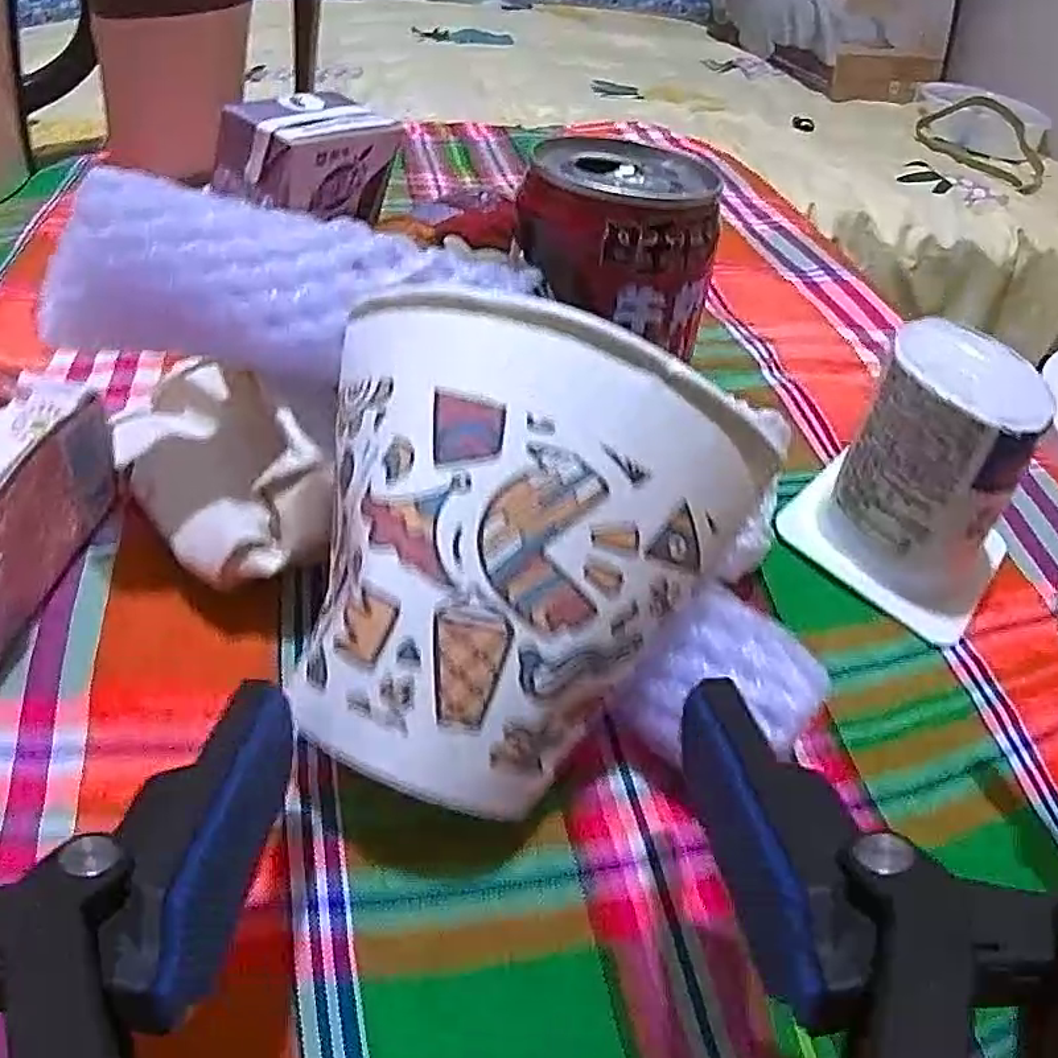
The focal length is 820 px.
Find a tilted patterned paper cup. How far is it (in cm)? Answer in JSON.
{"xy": [502, 550], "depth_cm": 12.3}
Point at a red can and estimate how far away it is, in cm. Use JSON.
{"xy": [620, 238], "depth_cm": 17.4}
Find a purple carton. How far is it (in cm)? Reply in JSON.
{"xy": [312, 160], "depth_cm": 23.2}
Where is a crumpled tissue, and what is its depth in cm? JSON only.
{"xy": [226, 482], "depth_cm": 17.4}
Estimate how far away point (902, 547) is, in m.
0.190
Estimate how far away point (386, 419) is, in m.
0.134
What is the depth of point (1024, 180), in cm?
90.3
